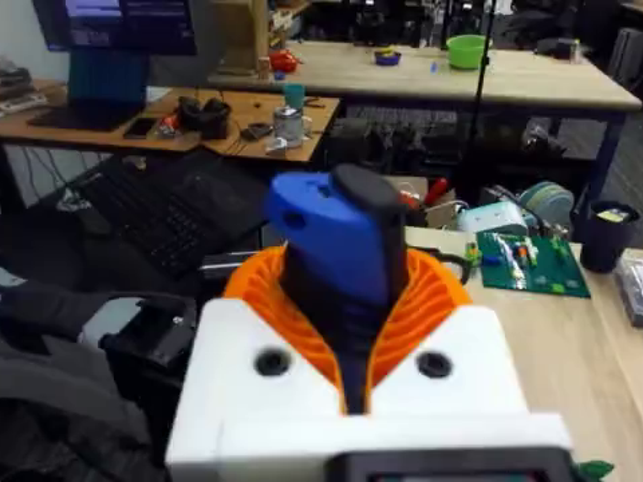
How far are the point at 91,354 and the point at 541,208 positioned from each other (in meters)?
0.95

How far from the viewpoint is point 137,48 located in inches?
73.69

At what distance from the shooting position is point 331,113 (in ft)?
5.95

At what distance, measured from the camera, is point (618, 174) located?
3086 mm

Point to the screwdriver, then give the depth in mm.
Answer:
(334, 248), 154 mm

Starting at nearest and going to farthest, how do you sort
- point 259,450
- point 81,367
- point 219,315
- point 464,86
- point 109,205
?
1. point 259,450
2. point 219,315
3. point 81,367
4. point 109,205
5. point 464,86

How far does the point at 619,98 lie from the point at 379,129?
1412 millimetres

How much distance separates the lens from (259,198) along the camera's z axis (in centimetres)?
102.0

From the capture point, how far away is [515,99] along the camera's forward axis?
201.0 cm

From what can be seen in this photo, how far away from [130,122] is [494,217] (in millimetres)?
1343

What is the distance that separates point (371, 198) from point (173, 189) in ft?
3.17

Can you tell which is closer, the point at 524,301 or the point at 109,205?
the point at 524,301

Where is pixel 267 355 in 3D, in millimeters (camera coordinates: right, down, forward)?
(-15, 32, 139)

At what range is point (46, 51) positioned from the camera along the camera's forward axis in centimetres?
261.6

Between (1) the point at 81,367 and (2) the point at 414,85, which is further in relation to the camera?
(2) the point at 414,85

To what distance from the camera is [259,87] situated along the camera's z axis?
2.21 metres

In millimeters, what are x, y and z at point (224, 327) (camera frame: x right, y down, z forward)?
(-29, 25, 146)

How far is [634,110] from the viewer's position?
1.95 meters
